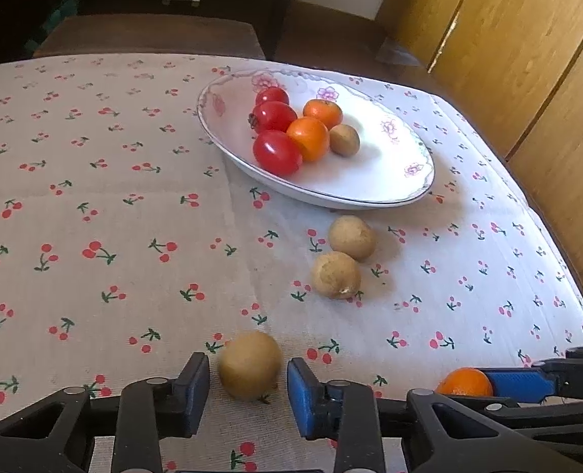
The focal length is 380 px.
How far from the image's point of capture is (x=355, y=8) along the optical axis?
1263mm

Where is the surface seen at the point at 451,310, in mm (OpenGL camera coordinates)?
(108, -47, -236)

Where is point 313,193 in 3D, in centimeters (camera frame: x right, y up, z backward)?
(1.3, 2.5, -21.4)

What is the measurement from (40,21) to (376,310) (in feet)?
2.551

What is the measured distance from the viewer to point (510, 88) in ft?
2.514

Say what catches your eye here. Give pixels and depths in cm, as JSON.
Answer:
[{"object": "round tan-brown fruit", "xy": [250, 365], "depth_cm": 14.3}, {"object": "cherry-print tablecloth", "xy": [48, 219], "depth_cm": 18.9}]

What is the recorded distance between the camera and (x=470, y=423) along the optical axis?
0.080 m

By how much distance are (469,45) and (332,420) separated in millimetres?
1086

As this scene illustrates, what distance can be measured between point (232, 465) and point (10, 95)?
1.159 feet

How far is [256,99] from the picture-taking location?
29.9 centimetres

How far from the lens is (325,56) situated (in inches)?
45.94

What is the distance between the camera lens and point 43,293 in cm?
16.0

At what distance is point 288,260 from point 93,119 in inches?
7.70

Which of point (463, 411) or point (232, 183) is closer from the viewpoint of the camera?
point (463, 411)

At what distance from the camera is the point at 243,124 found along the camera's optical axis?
0.290 m

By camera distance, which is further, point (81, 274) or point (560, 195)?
point (560, 195)

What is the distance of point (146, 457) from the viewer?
0.060m
